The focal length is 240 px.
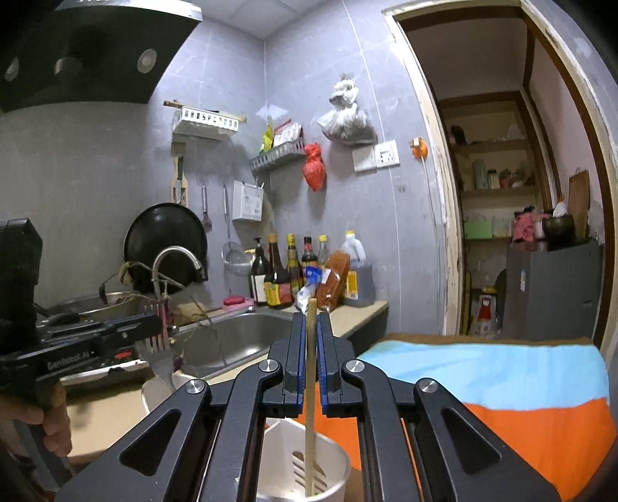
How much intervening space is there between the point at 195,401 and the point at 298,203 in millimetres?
975

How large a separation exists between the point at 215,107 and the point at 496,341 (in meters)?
1.239

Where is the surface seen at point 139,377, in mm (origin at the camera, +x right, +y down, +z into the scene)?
(-311, 223, 320)

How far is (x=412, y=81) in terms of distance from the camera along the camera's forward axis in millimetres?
606

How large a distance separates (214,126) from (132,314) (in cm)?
69.5

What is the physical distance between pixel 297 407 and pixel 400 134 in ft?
2.731

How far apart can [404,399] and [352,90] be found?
0.905 metres

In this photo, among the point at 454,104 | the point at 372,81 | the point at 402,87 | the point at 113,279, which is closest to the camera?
the point at 113,279

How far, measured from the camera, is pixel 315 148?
856 millimetres

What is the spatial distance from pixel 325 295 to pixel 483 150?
184.4 cm

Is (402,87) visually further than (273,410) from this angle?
Yes

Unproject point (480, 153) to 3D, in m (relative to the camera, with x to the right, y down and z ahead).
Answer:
(1.449, -0.871, 1.440)

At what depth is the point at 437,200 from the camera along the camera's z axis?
0.648 metres

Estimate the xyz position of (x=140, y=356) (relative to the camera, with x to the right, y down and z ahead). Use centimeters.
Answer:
(-31.2, 18.5, 33.6)

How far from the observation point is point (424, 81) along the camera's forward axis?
58.9 centimetres

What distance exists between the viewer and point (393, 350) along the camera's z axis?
40.0cm

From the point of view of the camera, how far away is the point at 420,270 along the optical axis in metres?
0.706

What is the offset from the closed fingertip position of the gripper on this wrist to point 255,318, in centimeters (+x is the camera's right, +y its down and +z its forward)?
(-18.1, 17.6, 67.8)

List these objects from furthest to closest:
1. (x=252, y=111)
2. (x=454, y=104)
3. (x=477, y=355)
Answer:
1. (x=454, y=104)
2. (x=252, y=111)
3. (x=477, y=355)

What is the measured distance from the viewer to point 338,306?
0.792m

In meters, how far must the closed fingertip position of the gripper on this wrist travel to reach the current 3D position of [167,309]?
0.423

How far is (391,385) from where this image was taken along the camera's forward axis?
0.072m

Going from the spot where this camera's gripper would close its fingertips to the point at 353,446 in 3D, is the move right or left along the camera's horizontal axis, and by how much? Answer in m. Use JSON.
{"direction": "right", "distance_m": 0.053}

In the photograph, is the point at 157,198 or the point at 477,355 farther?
the point at 157,198

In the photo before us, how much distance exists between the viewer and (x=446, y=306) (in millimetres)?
661

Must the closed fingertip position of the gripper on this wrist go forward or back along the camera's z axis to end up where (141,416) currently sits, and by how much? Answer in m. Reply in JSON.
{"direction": "forward", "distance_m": 0.109}

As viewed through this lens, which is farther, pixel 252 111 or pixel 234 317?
pixel 252 111
